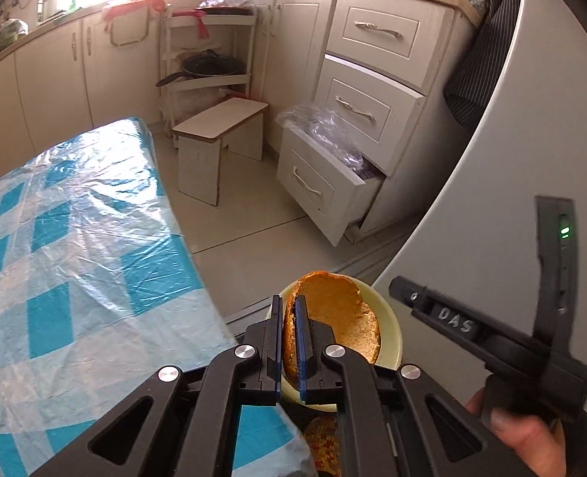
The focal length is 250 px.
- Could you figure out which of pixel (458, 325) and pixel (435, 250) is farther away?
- The more distant is pixel (435, 250).
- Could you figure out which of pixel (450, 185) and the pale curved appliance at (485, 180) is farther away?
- The more distant is pixel (450, 185).
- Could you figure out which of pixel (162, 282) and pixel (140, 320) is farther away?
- The more distant is pixel (162, 282).
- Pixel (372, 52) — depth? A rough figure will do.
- 43 cm.
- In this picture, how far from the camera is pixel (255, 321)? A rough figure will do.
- Its depth is about 58 cm.
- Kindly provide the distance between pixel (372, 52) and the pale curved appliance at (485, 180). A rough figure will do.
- I get 41 cm.
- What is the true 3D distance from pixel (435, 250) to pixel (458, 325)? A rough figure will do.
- I'd say 29 cm.
